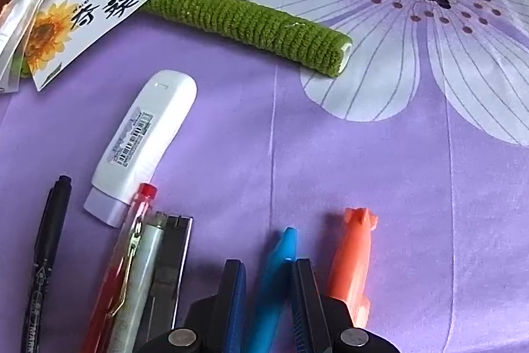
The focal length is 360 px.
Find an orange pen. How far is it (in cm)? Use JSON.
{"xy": [351, 262], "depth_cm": 11.8}
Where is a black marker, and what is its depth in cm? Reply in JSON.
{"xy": [43, 280], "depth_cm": 13.8}
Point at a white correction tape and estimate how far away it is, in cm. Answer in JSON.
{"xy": [141, 147], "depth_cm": 14.7}
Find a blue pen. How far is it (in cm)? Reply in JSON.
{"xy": [256, 349], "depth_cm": 11.7}
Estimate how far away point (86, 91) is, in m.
0.191
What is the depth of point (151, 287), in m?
0.129
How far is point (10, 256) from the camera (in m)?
0.152
